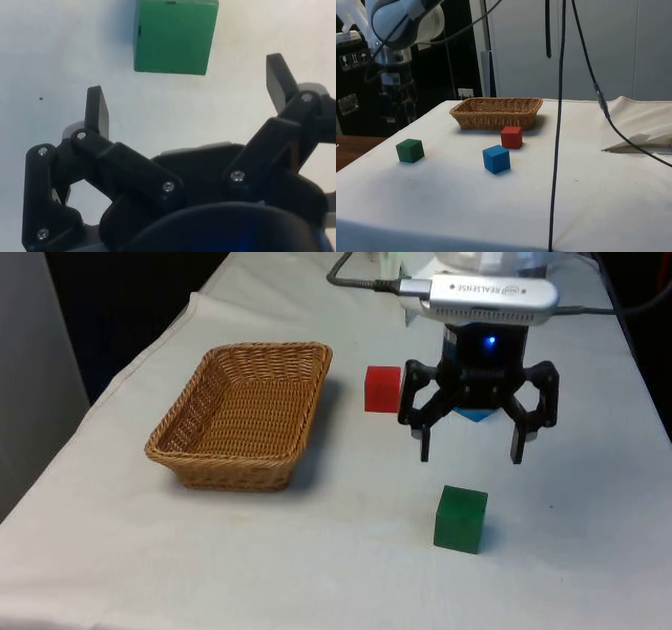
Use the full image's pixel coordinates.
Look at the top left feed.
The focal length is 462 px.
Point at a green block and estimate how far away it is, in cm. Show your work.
Pixel: (174, 24)
Edges: (135, 23), (214, 27)
Size in the image = √((214 - 135)² + (27 - 23)²) = 79 px
Real size ≈ 5.0 cm
Depth = focal length × real size / size in the image = 462 × 5.0 / 79 = 29.2 cm
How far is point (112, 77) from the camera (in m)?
0.369
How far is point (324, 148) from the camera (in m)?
0.408
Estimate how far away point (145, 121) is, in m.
0.392
